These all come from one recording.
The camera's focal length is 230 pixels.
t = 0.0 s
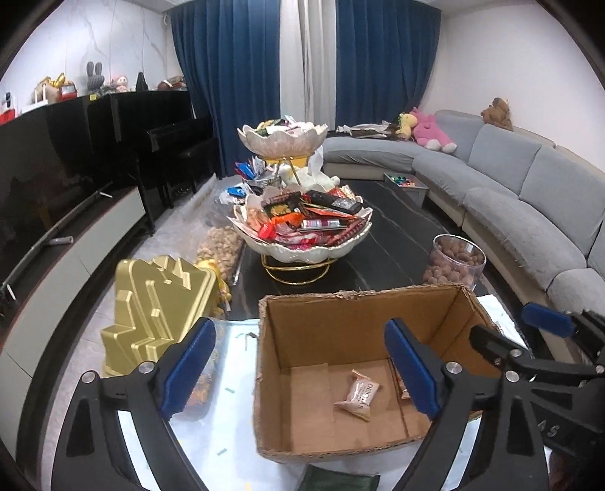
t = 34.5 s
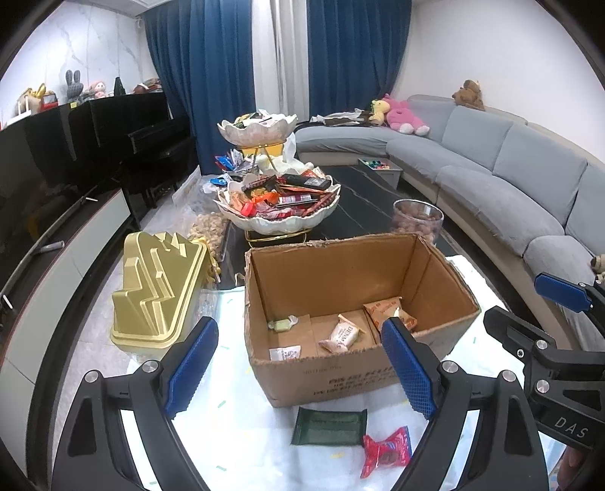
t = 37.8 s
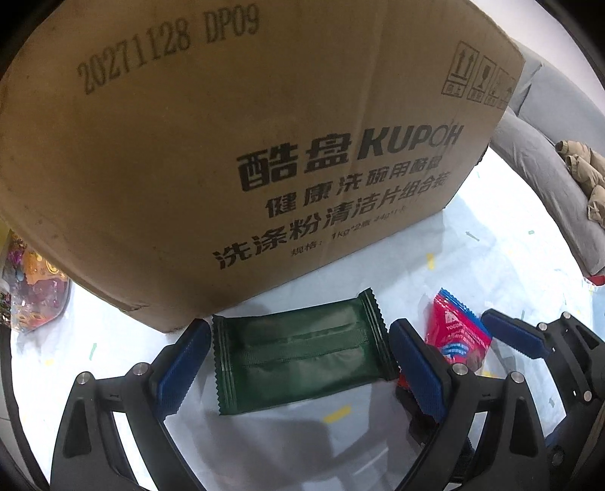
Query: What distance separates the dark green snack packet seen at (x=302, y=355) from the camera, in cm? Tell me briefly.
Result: It's 11.0 cm away.
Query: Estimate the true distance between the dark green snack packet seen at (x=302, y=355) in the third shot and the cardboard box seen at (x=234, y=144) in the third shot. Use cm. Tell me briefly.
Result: That's roughly 9.9 cm.
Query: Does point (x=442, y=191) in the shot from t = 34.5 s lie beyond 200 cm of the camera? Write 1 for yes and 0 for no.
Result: 0
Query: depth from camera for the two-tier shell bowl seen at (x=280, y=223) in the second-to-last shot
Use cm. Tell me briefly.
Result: It's roughly 42.2 cm from the lens.
